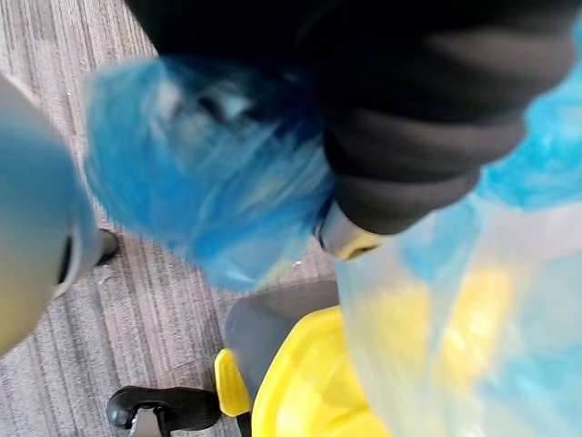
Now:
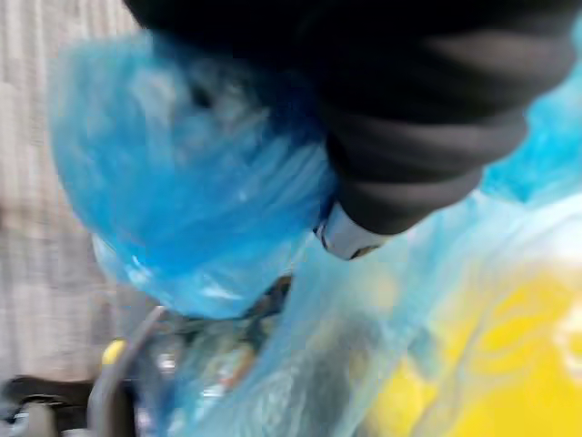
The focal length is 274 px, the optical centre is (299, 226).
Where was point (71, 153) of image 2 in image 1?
moved
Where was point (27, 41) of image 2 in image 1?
hidden
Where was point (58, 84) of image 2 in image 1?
moved
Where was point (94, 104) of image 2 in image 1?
moved
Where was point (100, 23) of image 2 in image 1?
hidden
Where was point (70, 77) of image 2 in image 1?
moved
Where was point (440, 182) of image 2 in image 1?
on the gripper
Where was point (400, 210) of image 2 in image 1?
on the gripper
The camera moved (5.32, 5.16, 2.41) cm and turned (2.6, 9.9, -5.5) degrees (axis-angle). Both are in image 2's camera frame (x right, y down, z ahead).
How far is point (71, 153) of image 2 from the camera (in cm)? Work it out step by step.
In image 1: it moved, so can't triangulate
Estimated depth ≈ 7.3 cm
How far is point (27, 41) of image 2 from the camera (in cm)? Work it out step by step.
In image 1: hidden, so can't triangulate
Estimated depth ≈ 44.2 cm
